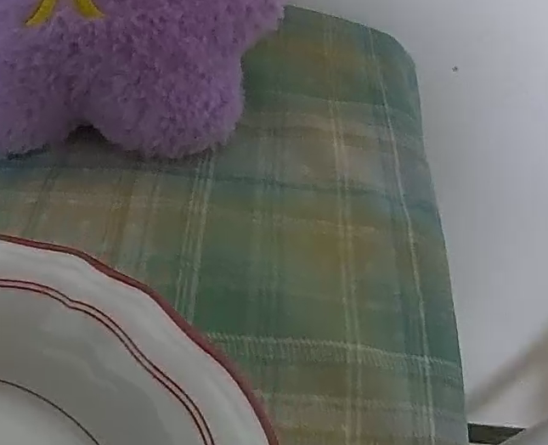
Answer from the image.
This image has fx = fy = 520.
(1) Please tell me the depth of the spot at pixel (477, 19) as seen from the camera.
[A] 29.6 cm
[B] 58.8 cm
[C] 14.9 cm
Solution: A
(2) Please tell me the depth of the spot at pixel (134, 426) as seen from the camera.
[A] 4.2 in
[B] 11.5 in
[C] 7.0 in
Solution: A
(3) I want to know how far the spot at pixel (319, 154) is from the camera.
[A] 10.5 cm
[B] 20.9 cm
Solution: B
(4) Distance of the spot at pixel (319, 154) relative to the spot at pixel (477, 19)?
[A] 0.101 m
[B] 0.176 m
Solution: B
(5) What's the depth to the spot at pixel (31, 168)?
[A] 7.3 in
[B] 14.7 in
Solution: A
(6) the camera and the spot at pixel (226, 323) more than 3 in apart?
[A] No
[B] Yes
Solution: B
